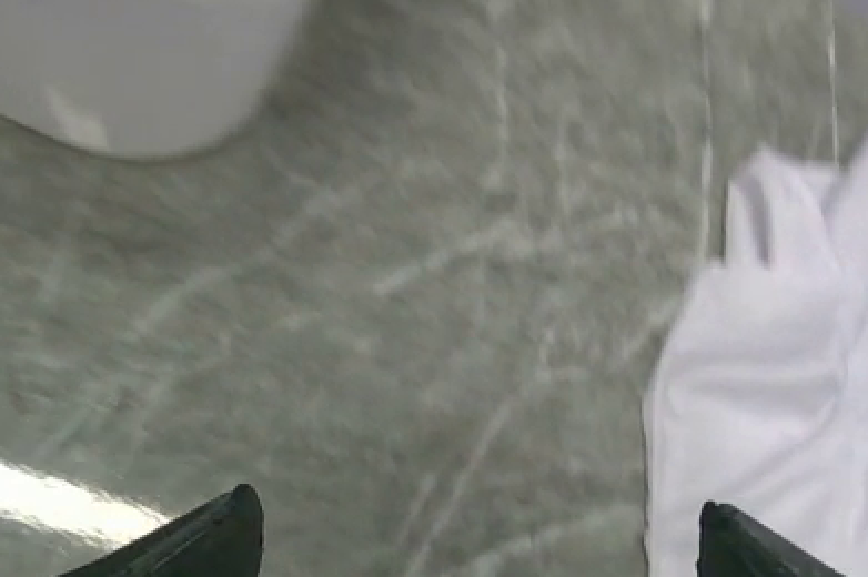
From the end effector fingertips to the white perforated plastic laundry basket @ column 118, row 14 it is 0.199 metres.
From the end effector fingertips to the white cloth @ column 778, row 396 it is 0.331 metres.
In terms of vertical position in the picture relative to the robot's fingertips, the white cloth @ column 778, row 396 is further up.
